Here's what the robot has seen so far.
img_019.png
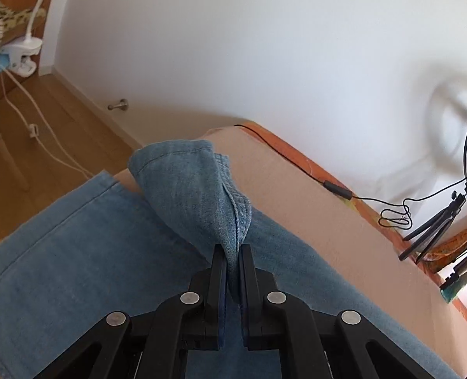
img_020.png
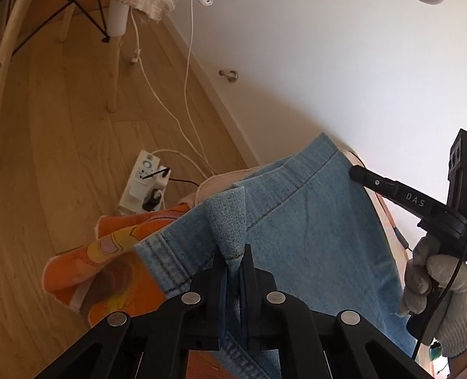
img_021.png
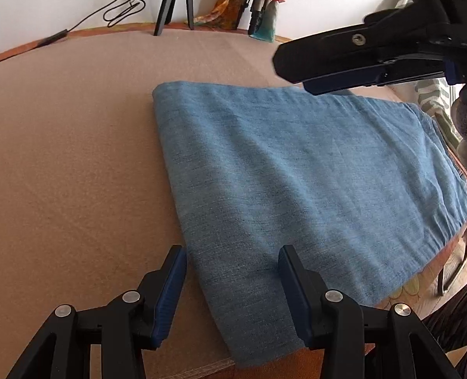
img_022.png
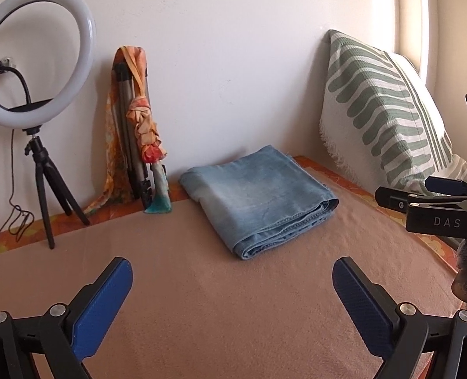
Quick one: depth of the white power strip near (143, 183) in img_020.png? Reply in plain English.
18.2 inches or so.
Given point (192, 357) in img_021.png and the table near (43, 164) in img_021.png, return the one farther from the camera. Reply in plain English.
The table near (43, 164) in img_021.png is the more distant one.
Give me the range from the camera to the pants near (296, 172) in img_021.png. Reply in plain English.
Roughly 6.9 inches.
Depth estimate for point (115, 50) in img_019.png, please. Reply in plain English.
Its depth is about 25.9 inches.
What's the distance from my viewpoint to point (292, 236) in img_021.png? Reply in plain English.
5.6 inches.
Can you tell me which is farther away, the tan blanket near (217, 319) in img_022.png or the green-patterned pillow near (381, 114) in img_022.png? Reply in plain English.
The green-patterned pillow sits farther back.
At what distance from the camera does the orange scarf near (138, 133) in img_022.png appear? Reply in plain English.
Around 14.6 inches.
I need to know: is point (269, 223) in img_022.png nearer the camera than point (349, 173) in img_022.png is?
Yes.
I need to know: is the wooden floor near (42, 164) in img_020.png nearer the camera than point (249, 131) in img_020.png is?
Yes.
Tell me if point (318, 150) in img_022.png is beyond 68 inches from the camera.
No.
